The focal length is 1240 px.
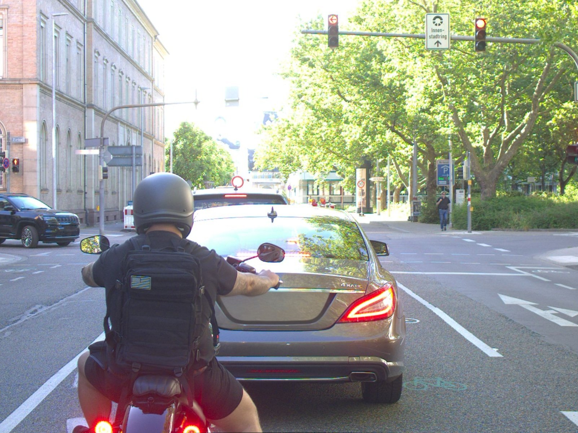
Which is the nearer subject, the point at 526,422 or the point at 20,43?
the point at 526,422

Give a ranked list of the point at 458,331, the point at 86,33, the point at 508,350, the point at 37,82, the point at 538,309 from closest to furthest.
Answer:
1. the point at 508,350
2. the point at 458,331
3. the point at 538,309
4. the point at 37,82
5. the point at 86,33

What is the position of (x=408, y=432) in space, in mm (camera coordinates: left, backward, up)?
(-772, -8041, -1392)

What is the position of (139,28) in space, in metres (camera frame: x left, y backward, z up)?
(9.21, -76.33, 11.56)

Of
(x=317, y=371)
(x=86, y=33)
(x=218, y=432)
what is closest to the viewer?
(x=218, y=432)

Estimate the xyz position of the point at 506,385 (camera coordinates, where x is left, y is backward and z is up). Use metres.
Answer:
(-1.75, -10.00, -1.36)

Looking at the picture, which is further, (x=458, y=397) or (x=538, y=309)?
(x=538, y=309)

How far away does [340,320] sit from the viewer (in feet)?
26.2

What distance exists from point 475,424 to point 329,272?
1.45m

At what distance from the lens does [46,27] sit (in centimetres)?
4816

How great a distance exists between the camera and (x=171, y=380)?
15.9ft

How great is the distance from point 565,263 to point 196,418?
25.6m

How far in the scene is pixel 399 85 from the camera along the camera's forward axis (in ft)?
227

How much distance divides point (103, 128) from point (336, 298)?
5379 cm

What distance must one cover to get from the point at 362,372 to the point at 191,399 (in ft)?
10.3

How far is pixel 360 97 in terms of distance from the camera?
236 feet

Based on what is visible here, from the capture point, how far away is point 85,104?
57354 millimetres

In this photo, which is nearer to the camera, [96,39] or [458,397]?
[458,397]

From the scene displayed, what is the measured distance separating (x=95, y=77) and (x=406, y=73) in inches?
600

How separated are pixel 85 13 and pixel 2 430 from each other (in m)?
50.7

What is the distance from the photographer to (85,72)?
57224mm

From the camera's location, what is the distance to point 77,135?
55146 mm

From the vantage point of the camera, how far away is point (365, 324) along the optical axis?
800 centimetres
